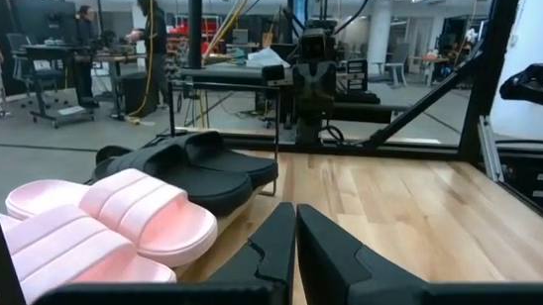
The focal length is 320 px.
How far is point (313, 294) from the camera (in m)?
0.081
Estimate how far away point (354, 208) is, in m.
0.513
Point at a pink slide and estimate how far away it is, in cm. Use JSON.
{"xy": [143, 207], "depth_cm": 27.9}
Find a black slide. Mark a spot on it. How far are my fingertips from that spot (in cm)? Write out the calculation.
Where the fingertips would meet: at (296, 217), depth: about 11.0 cm
Black slide: at (209, 153), depth: about 52.2 cm
Forward = object depth - fingertip depth = 52.2 - 11.0 = 41.2 cm
Right of the fingertips: about -10.2 cm
Down from the fingertips: about -3.0 cm
Total distance = sqrt(forward^2 + right^2 + down^2) = sqrt(41.2^2 + (-10.2)^2 + (-3.0)^2) = 42.5 cm
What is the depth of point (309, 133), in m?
0.727
